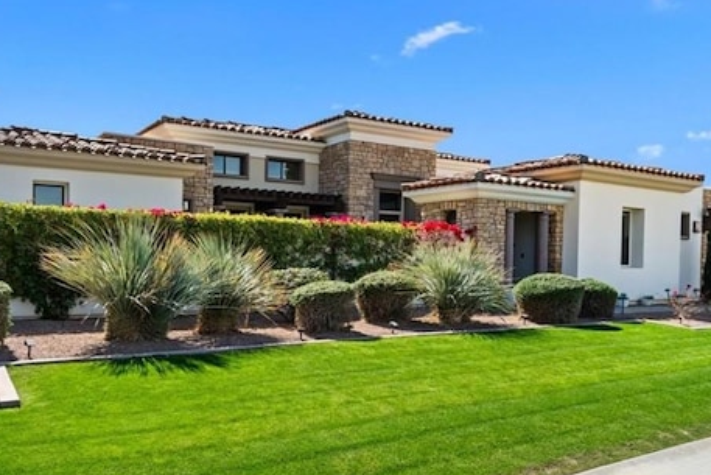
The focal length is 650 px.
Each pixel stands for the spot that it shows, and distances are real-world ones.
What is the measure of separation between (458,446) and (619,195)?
1712 centimetres

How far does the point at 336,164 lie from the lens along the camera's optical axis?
26.3 m

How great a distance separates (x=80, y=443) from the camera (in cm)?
586

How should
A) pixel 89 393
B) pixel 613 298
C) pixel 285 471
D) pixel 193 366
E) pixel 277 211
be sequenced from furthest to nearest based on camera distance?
pixel 277 211
pixel 613 298
pixel 193 366
pixel 89 393
pixel 285 471

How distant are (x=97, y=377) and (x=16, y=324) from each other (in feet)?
15.1

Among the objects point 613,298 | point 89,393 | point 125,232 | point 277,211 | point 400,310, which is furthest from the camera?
point 277,211

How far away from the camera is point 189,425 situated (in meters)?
6.47

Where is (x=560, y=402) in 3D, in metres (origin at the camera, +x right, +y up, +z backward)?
(2.58, -2.07, -8.11)

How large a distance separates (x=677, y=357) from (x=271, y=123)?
2113 centimetres

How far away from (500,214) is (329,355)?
10564 millimetres

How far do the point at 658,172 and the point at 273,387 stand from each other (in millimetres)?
18168

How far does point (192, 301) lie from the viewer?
34.7 feet

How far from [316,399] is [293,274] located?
19.7ft

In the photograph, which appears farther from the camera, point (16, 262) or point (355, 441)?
point (16, 262)

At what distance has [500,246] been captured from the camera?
19062mm

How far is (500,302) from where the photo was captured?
1457cm

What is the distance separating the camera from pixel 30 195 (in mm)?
15555

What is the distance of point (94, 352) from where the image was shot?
936 cm

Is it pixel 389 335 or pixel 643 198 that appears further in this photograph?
pixel 643 198

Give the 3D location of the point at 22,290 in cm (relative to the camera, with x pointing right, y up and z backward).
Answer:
(-626, -100, -1216)

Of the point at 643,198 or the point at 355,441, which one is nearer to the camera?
the point at 355,441

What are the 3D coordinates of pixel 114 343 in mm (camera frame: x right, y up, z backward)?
(-3757, -1649, -10044)

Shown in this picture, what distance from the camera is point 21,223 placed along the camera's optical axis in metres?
12.0
